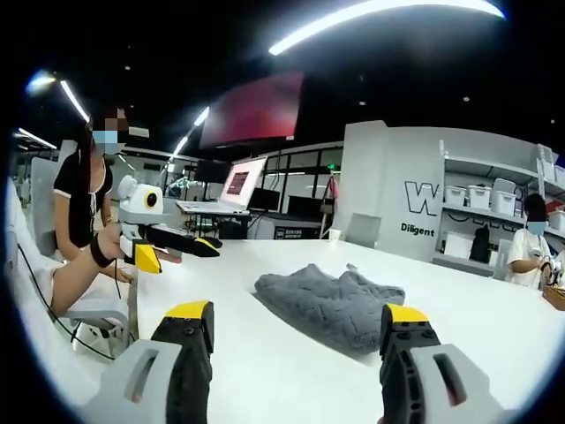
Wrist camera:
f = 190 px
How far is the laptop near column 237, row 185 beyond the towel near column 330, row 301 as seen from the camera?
22.7 in

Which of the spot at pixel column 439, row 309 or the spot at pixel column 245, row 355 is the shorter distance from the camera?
the spot at pixel column 245, row 355

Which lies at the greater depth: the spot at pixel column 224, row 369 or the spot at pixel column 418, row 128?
the spot at pixel column 418, row 128

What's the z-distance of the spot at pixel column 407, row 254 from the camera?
91.3 in

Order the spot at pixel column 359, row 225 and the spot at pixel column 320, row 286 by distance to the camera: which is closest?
the spot at pixel column 320, row 286

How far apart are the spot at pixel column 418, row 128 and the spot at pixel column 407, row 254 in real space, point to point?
77.7 in

